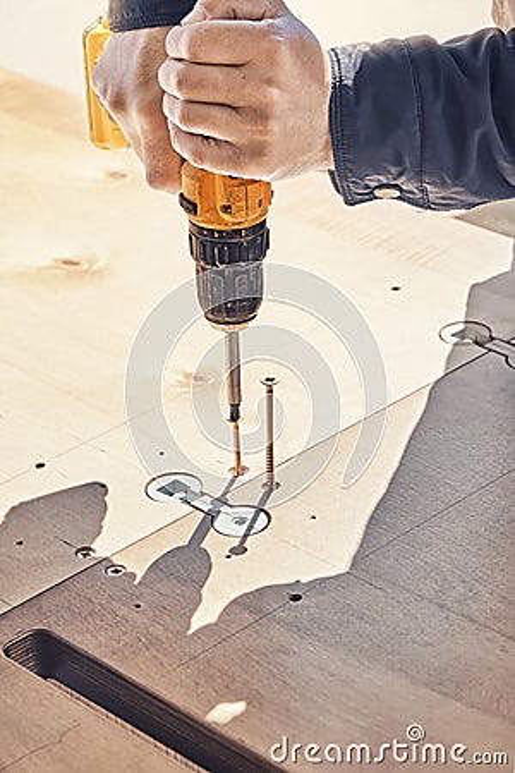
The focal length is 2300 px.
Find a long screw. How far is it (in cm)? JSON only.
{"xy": [270, 435], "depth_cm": 161.1}
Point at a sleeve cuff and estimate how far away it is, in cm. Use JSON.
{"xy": [376, 126], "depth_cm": 142.3}
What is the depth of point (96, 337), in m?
1.788
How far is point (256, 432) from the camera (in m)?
1.646
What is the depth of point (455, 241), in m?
1.936
